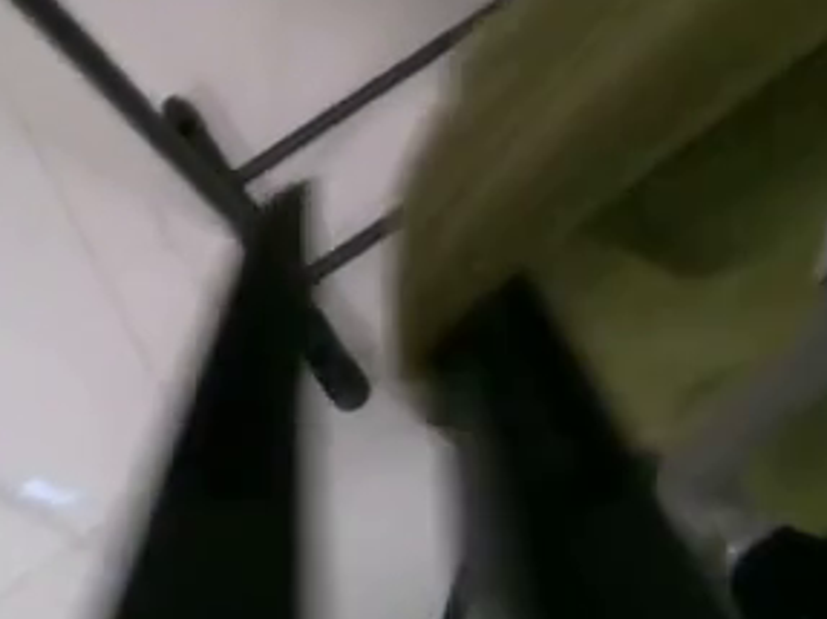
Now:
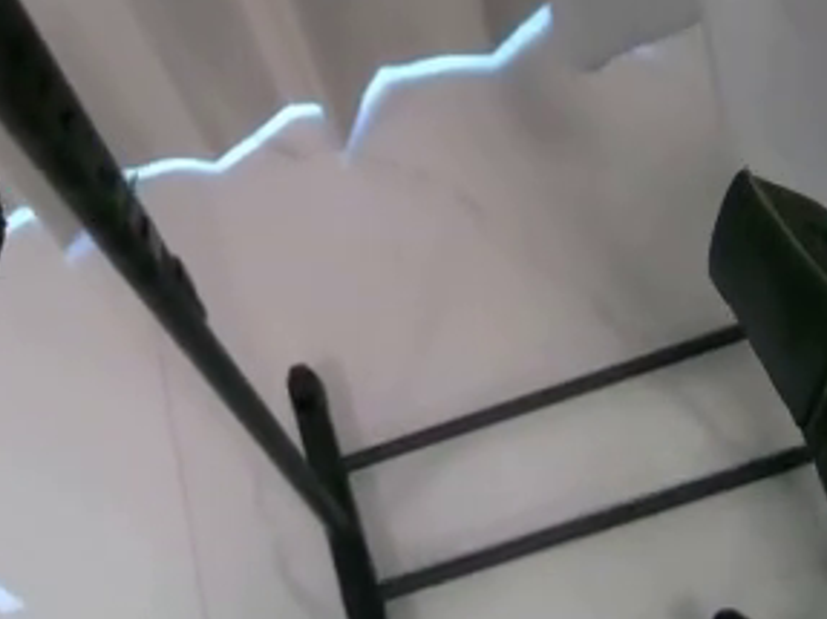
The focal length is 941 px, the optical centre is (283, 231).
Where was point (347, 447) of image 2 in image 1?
[237, 160]
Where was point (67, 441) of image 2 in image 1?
out of view
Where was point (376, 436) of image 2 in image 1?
[262, 142]
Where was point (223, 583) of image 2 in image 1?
[153, 318]
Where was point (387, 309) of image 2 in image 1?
[245, 24]
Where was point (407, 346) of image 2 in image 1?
[273, 53]
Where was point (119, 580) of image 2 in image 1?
[51, 347]
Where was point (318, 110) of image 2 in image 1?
out of view
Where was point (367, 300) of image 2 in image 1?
[223, 21]
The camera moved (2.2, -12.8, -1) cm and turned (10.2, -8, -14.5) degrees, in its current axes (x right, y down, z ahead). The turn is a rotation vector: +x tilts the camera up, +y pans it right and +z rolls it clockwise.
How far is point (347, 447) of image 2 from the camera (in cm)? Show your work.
In image 1: (237, 160)
Lens distortion: small
Without the rotation = (237, 160) rotated by (-10.2, 8, 14.5) degrees = (366, 334)
Disparity in y = 334 − 447 = -113 px
Pixels from centre = 334 − 231 = 103 px
Depth = (focal length × move down − pixels from centre × move ahead) / disparity = (941 × (-12.8) − 103 × (-1)) / (-113) = (-12044.8 − (-103)) / (-113) = -11941.8 / (-113) = 105.7 cm
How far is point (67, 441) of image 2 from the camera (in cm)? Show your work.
In image 1: out of view, so can't triangulate
Depth by eye ≈ 115.7 cm
